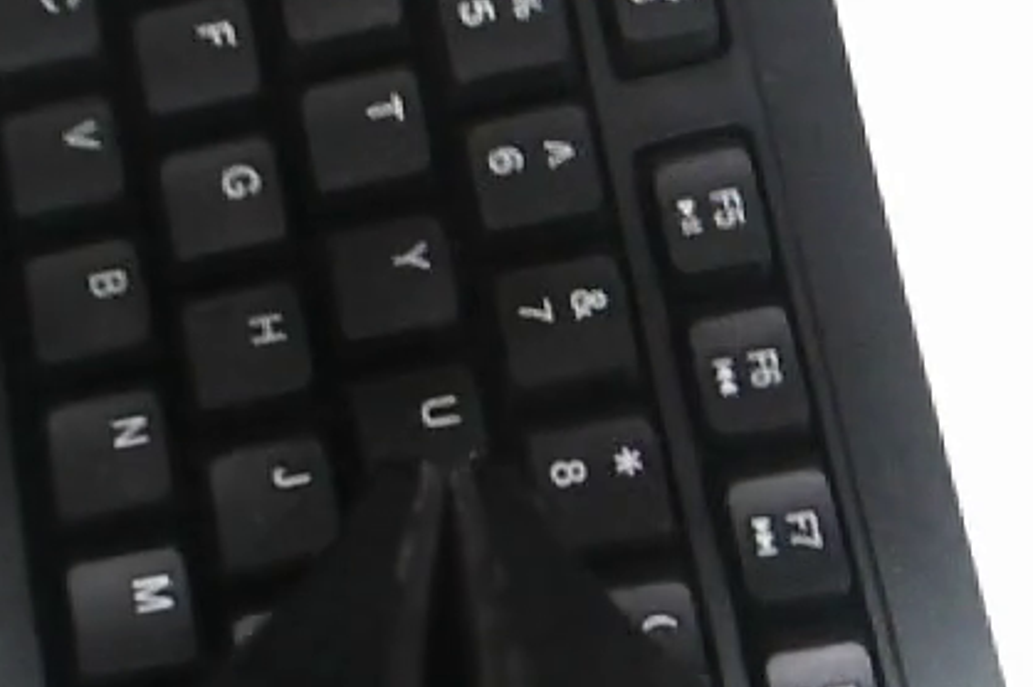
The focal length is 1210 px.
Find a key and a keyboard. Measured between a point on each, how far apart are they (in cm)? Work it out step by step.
Key: pixel (109, 441), depth ≈ 14.6 cm
Keyboard: pixel (250, 114), depth ≈ 15.0 cm
Offset across the image ≈ 4.3 cm
Depth offset = 15.0 − 14.6 = 0.4 cm
Straight-line distance = √(offset across the image² + depth offset²) = √(4.3² + 0.4²) = 4.3 cm
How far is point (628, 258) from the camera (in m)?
0.142
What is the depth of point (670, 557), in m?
0.137
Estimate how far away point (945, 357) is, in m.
0.157
